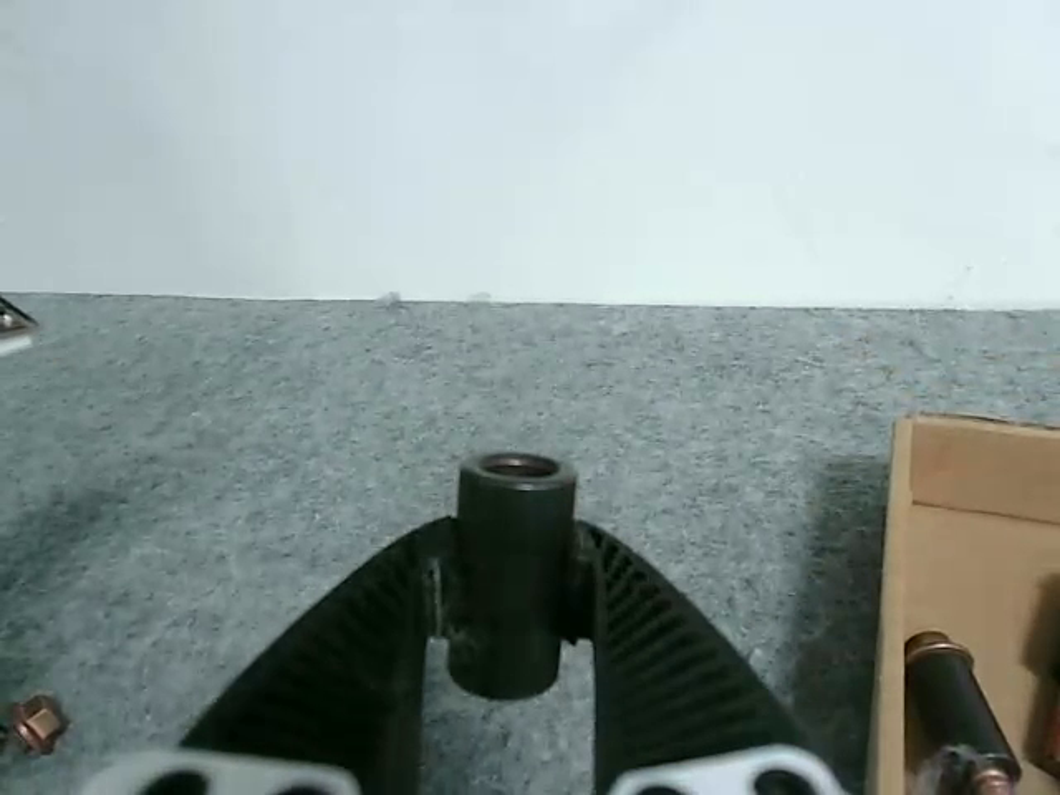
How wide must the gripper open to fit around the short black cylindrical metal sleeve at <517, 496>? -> 1.8 cm
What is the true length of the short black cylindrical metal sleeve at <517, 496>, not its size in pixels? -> 4.1 cm
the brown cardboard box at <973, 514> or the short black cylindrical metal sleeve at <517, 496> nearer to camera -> the short black cylindrical metal sleeve
